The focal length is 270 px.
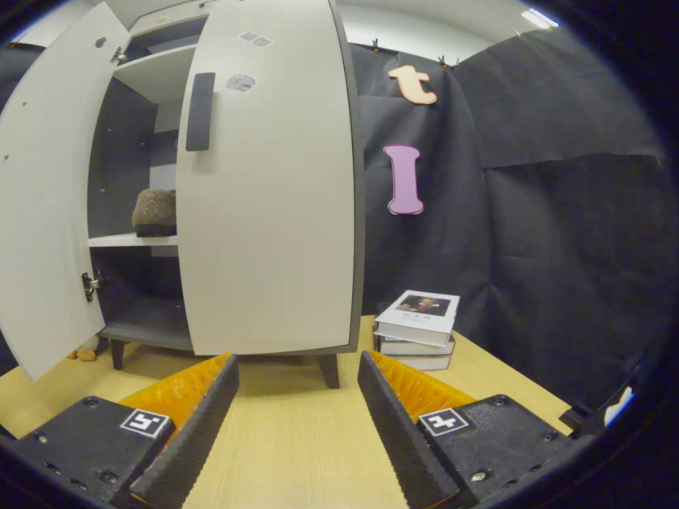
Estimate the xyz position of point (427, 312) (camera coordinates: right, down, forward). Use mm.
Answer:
(232, 167, 634)

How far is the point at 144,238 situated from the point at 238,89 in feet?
1.026

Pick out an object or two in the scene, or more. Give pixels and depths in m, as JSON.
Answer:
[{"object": "brown fuzzy shoe", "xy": [154, 211], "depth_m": 0.314}, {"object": "light wood table", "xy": [291, 453], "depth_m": 0.268}, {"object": "shoe cabinet", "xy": [267, 225], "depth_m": 0.356}]

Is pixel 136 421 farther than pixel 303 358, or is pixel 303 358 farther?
pixel 303 358

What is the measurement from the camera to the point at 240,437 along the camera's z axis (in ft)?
0.934

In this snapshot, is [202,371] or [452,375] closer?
[202,371]

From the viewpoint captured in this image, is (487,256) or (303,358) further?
(487,256)

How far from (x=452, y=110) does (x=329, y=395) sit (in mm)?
1293

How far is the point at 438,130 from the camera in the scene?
37.20 inches

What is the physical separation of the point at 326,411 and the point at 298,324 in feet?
0.626

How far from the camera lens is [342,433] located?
12.62 inches

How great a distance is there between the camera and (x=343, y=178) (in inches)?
14.79

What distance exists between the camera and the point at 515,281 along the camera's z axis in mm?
929

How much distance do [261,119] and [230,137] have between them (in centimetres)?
5.5

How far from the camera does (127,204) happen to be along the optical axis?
0.455 meters

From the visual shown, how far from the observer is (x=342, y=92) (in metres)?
0.350

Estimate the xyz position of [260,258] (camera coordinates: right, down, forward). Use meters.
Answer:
(-0.113, 0.006, 0.362)

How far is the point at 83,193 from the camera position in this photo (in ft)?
0.948
